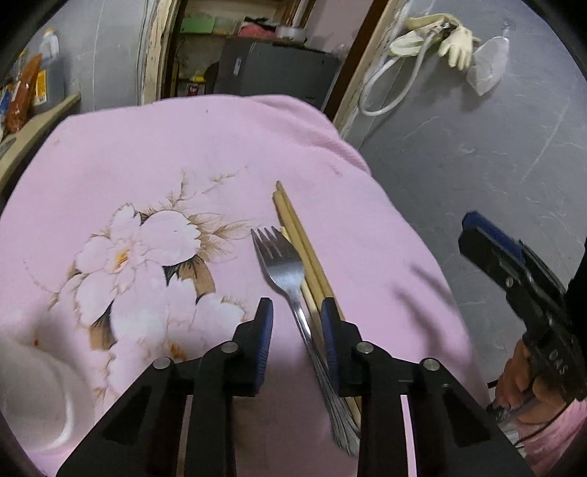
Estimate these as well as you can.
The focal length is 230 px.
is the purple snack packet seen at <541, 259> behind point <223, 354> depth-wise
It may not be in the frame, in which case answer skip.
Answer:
skip
Check whether the camera can see a shiny steel fork.
Answer:
yes
Straight-line distance, point <240, 243> to point <145, 186>?
Answer:
The distance is about 10.2 cm.
Is there a pale flower in this image?
Answer:
yes
